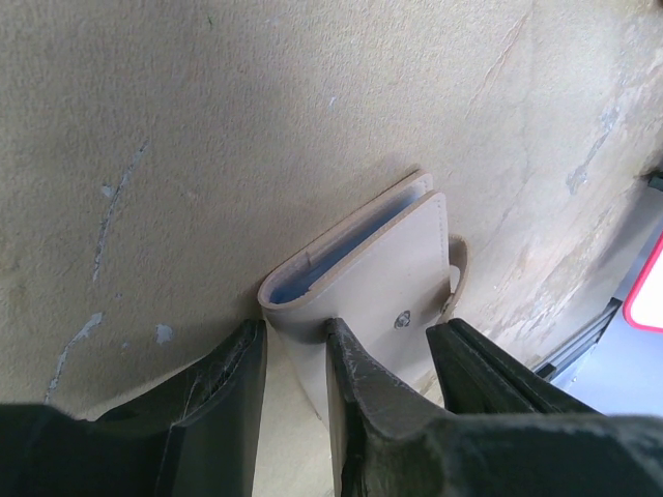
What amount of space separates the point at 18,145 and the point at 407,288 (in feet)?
0.43

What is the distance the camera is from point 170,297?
0.397 ft

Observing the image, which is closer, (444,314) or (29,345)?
(29,345)

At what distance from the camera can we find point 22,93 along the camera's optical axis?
7.7 cm

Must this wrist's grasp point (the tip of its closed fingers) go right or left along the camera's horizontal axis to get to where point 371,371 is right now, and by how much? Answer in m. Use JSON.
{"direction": "right", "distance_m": 0.021}

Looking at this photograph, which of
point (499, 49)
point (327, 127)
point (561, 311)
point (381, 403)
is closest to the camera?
point (381, 403)

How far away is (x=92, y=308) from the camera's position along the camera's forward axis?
0.11m

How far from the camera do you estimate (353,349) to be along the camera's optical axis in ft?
0.36

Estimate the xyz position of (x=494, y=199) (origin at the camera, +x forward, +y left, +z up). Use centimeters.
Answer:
(22.3, -8.1, 2.4)

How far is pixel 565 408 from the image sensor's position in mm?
131

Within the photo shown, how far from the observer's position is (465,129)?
0.576ft

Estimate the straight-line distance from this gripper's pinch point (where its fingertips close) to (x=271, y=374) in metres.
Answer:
0.03

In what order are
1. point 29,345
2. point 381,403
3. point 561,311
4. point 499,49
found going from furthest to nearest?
point 561,311
point 499,49
point 29,345
point 381,403

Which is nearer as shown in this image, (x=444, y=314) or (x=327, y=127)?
(x=327, y=127)

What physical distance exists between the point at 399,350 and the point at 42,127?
154 millimetres

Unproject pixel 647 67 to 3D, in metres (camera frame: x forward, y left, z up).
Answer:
(0.272, -0.191, 0.109)

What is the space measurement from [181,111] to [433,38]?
8.4 centimetres

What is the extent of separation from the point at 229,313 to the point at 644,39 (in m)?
0.27

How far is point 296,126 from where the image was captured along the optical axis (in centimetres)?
12.1

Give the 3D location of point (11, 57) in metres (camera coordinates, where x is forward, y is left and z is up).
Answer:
(0.074, 0.054, 0.033)

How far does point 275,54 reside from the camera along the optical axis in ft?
0.35

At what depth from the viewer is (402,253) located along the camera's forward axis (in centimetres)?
15.7

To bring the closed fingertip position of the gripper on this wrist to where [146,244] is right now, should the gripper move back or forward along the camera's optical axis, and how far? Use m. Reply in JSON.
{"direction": "back", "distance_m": 0.039}

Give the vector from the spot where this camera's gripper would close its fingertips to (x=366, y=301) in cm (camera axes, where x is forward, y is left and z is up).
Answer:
(1.0, -2.4, 0.8)

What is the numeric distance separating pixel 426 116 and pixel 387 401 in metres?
0.11

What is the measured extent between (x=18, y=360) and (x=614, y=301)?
2.399ft
